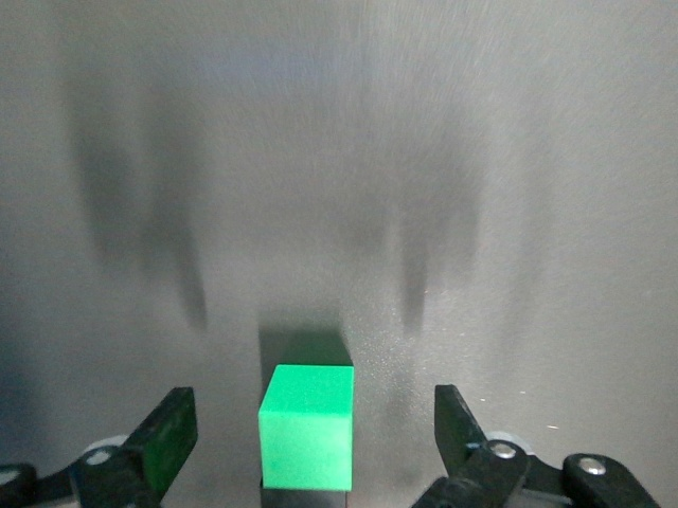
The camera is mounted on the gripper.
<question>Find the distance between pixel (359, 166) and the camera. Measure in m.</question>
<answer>0.162</answer>
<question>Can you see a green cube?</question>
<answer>yes</answer>
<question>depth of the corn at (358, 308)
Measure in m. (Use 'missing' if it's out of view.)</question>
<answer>missing</answer>
